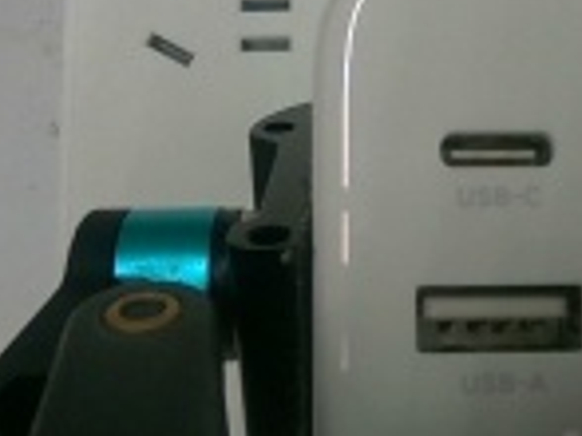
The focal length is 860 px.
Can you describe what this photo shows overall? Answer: A pale device with a USB-C port above a USB-A port fills the right side of this dim, slightly blurry close-up. On the left are black mechanical parts with a shiny teal cylinder, and behind them is a light surface with dark slots like those of a power outlet.
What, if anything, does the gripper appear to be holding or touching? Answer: Possibly the pale device with USB ports, though contact isn't clear.
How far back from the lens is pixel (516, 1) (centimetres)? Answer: Pixel (516, 1) sits 8.2 cm from the camera.
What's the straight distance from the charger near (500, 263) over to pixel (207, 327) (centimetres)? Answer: The distance from the charger near (500, 263) to pixel (207, 327) is 2.7 cm.
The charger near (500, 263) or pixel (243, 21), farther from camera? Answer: Looking at the charger near (500, 263) and pixel (243, 21), the one further back is pixel (243, 21).
